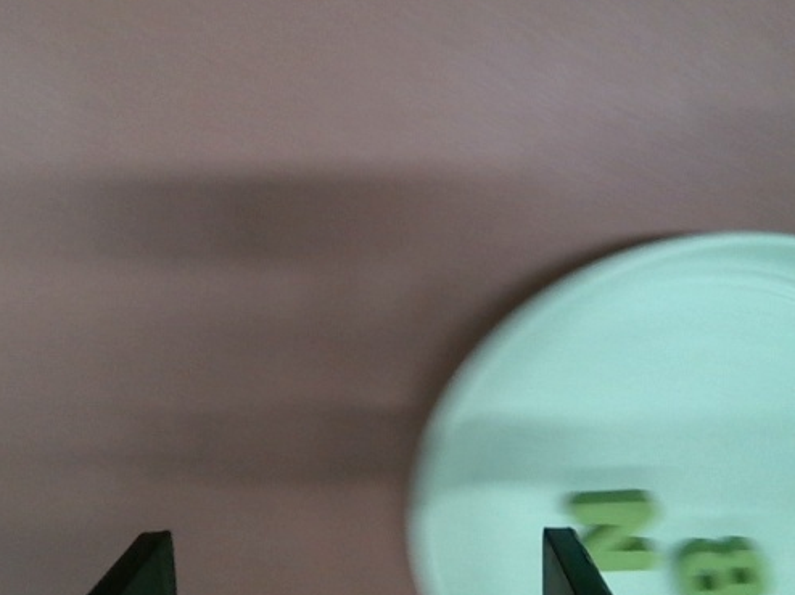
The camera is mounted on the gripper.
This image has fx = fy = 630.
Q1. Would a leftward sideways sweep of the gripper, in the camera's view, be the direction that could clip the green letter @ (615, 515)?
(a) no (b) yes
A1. a

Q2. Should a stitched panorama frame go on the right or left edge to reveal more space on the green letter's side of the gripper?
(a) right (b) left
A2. a

